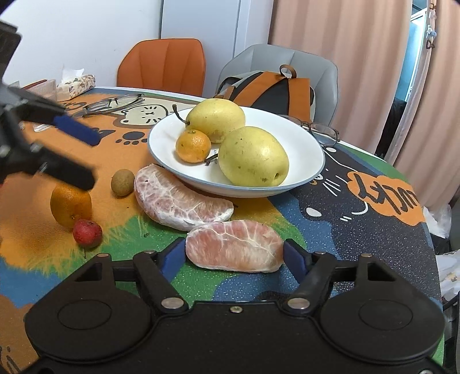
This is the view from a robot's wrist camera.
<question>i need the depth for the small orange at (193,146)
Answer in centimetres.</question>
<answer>The small orange at (193,146) appears at a camera distance of 22.6 cm.</answer>
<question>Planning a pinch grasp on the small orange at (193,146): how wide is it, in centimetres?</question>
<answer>The span of the small orange at (193,146) from edge to edge is 4.0 cm.</answer>
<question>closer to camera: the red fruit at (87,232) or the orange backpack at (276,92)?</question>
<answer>Of the red fruit at (87,232) and the orange backpack at (276,92), nearest the camera position is the red fruit.</answer>
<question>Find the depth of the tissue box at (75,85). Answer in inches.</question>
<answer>Along the camera's viewing axis, the tissue box at (75,85) is 18.3 in out.</answer>
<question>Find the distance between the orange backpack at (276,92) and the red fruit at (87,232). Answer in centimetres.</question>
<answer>The Euclidean distance from the orange backpack at (276,92) to the red fruit at (87,232) measures 66.4 cm.</answer>
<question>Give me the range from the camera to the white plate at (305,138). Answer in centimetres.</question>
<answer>The estimated depth of the white plate at (305,138) from the camera is 27.1 cm.</answer>
